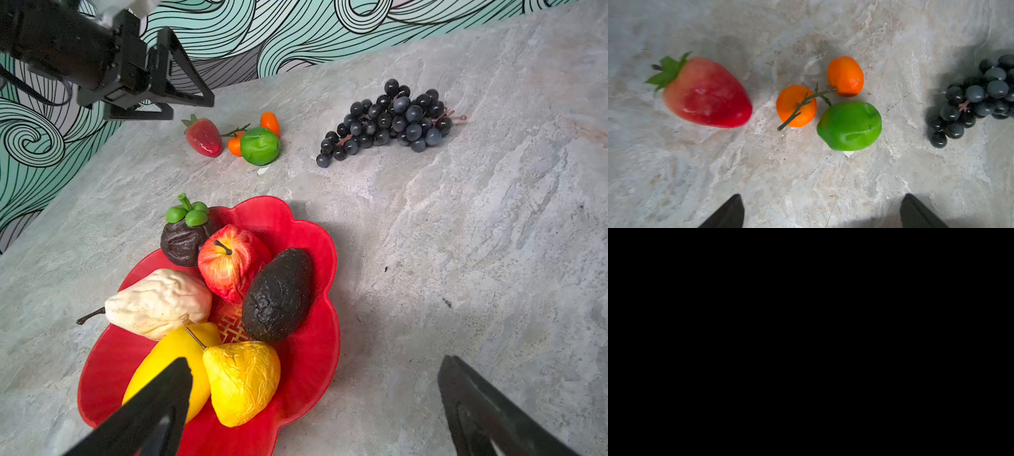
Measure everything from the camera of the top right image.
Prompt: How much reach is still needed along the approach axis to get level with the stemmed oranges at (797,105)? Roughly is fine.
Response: About 0.10 meters along the axis.

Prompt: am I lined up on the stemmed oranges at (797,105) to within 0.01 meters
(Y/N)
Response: N

